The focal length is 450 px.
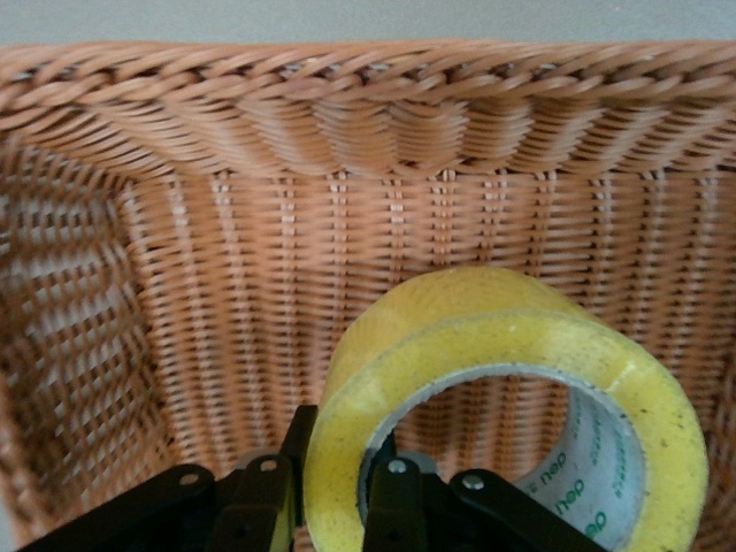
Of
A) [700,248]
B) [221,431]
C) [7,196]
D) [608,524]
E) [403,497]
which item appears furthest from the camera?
[221,431]

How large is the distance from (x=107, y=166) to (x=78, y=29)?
0.186 feet

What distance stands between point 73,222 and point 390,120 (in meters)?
0.131

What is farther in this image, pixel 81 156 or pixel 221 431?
pixel 221 431

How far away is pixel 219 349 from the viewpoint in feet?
0.698

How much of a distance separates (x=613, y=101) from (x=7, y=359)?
218 millimetres

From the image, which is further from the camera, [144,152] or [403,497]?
[144,152]

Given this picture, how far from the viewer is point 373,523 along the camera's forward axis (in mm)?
90

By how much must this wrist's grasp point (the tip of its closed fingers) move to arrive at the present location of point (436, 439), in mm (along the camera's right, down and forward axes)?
(43, 19, 62)

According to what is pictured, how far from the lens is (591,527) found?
136 millimetres

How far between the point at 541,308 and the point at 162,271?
16.3 centimetres

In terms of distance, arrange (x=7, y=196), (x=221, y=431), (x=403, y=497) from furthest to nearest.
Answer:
(x=221, y=431) → (x=7, y=196) → (x=403, y=497)

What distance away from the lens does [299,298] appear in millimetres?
205

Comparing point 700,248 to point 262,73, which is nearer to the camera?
point 262,73

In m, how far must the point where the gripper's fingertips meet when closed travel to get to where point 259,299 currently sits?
0.079

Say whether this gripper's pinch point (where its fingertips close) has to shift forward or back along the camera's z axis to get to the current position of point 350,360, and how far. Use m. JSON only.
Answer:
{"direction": "back", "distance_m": 0.034}

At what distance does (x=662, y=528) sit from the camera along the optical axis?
0.396 feet

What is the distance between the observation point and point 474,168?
18.1 centimetres

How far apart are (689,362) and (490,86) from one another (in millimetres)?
175

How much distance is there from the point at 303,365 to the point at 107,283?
3.66 inches

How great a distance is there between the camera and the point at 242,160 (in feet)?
0.572

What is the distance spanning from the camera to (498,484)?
10.9 centimetres

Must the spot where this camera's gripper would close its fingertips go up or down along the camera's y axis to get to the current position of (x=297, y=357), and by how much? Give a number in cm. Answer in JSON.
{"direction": "up", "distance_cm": 2.6}

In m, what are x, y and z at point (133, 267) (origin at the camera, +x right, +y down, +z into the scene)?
(-0.107, -0.006, 0.199)

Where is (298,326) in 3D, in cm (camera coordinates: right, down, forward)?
(-3.4, 2.1, 20.9)

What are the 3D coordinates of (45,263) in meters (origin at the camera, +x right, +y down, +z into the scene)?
(-0.123, -0.006, 0.166)

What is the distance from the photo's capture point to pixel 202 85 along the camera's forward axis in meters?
0.125
